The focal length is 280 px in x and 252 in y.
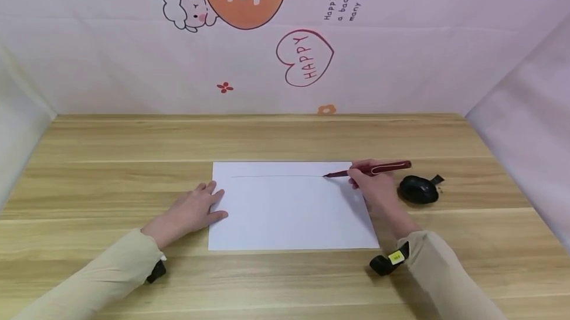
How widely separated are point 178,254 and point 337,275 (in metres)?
0.259

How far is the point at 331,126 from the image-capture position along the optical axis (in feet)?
2.309

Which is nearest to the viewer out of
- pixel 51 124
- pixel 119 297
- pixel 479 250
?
pixel 119 297

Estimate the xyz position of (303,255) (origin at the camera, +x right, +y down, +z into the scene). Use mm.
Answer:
(30, 177, 460)

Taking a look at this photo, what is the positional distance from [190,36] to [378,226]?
493 millimetres

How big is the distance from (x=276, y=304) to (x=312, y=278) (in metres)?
0.072

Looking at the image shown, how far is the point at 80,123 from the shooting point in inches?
23.15

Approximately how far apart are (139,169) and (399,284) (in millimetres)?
521

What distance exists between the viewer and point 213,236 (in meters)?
0.468

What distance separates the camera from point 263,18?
48.4cm

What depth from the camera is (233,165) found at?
57.3 centimetres

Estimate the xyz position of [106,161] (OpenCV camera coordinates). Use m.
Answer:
(-0.363, 0.003, 0.529)

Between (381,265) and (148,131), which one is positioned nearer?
(381,265)

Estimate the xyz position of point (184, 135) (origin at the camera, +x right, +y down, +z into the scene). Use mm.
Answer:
(-225, -61, 607)

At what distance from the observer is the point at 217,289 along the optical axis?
401 millimetres

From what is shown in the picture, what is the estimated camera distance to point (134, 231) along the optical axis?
1.151 ft

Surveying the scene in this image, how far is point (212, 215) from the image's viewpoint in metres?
0.459

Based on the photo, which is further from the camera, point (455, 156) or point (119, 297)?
point (455, 156)

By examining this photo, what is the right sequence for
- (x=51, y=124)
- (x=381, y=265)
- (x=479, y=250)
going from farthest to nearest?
1. (x=51, y=124)
2. (x=479, y=250)
3. (x=381, y=265)

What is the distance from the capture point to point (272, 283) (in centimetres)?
42.4

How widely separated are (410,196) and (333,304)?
0.911ft

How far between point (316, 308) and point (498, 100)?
68.3cm

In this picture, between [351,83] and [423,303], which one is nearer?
[423,303]
